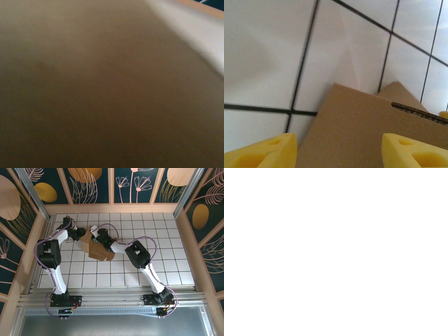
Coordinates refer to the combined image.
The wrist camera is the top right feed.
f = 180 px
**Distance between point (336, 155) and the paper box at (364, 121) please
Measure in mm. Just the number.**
32

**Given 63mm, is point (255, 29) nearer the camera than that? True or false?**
false

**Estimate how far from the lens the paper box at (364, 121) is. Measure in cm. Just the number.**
13.6

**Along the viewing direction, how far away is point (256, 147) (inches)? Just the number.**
3.0

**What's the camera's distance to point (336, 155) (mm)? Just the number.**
134

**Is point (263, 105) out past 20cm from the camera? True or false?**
false

